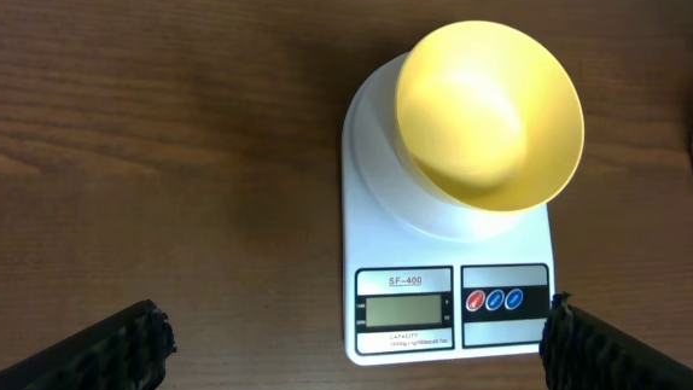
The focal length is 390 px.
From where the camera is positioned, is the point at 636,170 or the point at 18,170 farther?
the point at 636,170

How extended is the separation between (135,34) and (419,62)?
207 mm

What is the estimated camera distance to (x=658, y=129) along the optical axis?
34.4 centimetres

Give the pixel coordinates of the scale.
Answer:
(385, 117)

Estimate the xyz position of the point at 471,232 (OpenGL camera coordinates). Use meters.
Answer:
(0.084, -0.025, -0.262)

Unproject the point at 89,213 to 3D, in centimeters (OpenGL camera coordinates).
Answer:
(-16.6, -1.2, -25.7)

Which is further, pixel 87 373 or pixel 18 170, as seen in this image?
pixel 18 170

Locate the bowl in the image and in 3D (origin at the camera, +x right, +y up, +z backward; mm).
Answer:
(488, 111), at (99, 58, -269)

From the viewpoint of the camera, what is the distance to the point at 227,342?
25.4cm

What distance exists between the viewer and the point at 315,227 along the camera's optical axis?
0.278 meters

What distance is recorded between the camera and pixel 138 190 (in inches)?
10.43

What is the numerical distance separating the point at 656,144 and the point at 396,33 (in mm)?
253

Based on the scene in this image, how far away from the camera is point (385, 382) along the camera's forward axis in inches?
10.41

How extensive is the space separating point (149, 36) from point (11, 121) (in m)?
0.105

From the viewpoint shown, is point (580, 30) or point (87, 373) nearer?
point (87, 373)

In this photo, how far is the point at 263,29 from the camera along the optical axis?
0.993ft

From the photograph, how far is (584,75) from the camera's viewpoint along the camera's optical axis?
1.125 ft

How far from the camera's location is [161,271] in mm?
257

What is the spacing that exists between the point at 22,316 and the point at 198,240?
108 mm
